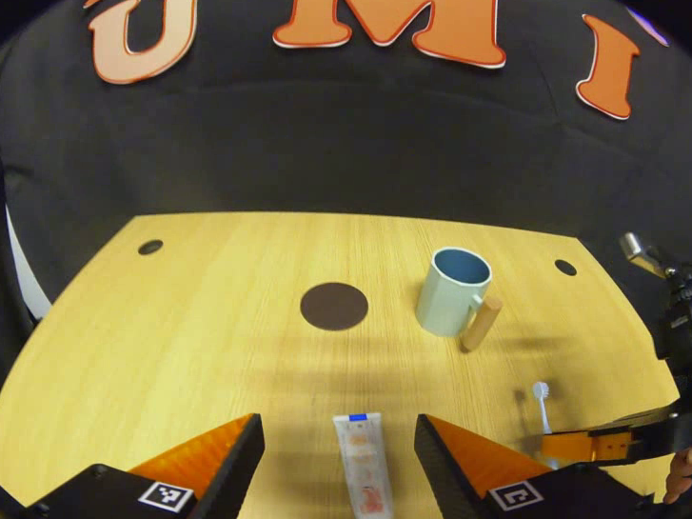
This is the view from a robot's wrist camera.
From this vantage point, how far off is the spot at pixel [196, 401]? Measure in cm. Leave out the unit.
28.6
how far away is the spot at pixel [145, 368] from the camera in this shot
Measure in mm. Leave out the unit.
313
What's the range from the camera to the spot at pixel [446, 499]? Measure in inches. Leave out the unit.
2.8
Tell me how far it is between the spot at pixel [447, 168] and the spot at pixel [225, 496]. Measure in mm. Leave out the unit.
618
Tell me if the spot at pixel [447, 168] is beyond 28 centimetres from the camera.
yep
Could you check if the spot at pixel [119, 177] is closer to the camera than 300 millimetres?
nope
